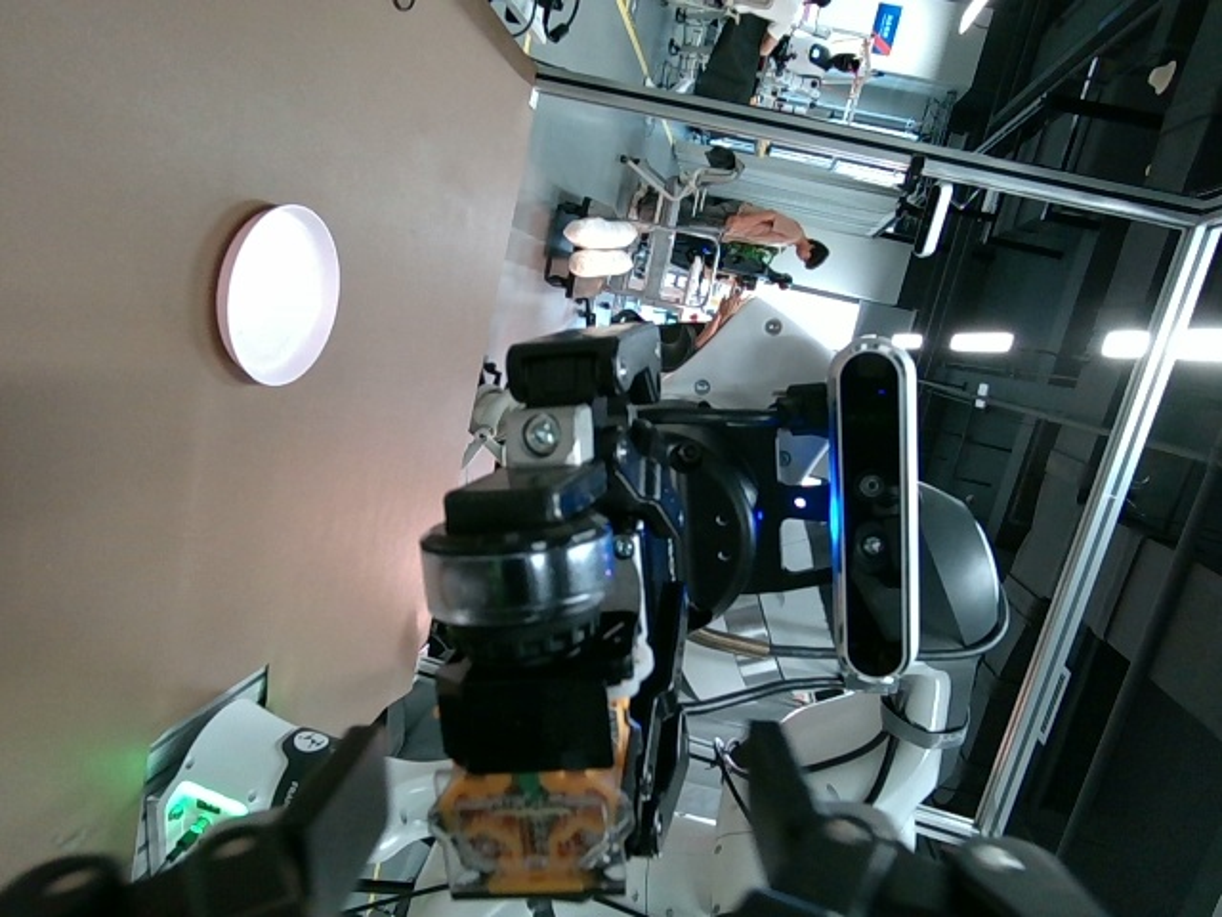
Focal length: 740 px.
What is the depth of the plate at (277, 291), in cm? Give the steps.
Actual size ≈ 17.1 cm
Edge pixels: (278, 207), (278, 384)
Size in pixels = 384 - 207 = 177 px
Depth = focal length · actual size / size in pixels = 740 · 17.1 / 177 = 71.5 cm
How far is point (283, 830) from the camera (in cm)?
11.6
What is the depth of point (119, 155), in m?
0.518
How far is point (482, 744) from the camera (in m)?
0.164
